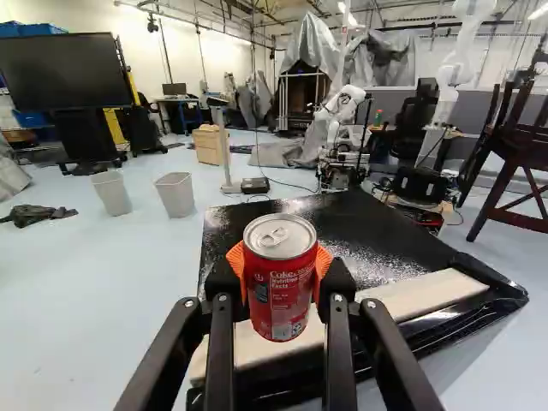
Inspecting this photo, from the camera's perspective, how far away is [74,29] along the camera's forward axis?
13.064ft

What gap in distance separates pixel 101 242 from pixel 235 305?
7.323 feet

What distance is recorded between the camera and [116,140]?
13.634 ft

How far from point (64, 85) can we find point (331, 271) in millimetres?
4334

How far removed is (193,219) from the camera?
6.804 ft

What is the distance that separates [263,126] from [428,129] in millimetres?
6539

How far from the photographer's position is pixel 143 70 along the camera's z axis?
534.8 cm

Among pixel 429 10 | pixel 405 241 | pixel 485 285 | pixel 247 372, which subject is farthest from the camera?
pixel 429 10

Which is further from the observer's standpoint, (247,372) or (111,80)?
(111,80)

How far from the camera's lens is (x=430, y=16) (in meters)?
5.30

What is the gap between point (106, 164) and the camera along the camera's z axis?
3.49 m

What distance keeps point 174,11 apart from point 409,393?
25.633 feet

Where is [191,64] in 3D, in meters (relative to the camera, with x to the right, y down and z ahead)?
(-2.777, -4.589, 6.267)

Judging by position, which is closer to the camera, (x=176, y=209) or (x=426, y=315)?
(x=426, y=315)

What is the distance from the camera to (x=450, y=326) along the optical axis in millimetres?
272

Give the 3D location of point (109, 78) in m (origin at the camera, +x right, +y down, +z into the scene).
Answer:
(-2.425, -1.903, 2.822)

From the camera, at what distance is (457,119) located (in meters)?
2.62

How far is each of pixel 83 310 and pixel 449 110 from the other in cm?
276.8

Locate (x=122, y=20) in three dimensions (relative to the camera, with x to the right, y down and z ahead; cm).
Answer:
(-366.6, -445.4, 455.5)

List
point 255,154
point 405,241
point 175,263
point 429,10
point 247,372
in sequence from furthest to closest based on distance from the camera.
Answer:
point 429,10
point 255,154
point 175,263
point 405,241
point 247,372

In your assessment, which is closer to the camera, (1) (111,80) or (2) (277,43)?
(1) (111,80)

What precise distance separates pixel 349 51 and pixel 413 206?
9.330 feet

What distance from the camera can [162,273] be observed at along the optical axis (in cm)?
144.5
